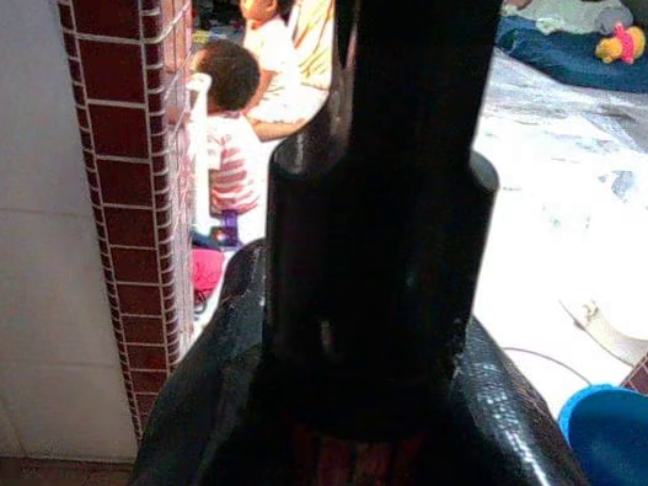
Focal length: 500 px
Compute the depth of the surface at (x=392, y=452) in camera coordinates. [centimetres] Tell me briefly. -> From the lens, the surface at (x=392, y=452) is about 6.1 centimetres away.
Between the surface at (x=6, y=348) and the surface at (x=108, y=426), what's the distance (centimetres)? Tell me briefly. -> As the crow flies, the surface at (x=6, y=348) to the surface at (x=108, y=426) is 20.2 centimetres.
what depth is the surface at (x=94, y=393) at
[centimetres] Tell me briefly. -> From where the picture was taken, the surface at (x=94, y=393) is about 66.8 centimetres away.
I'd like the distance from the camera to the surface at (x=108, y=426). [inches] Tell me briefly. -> In this image, the depth of the surface at (x=108, y=426) is roughly 28.5 inches.
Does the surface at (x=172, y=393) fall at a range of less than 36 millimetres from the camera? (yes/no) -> no
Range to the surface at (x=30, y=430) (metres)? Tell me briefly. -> The surface at (x=30, y=430) sits 0.728 metres from the camera.
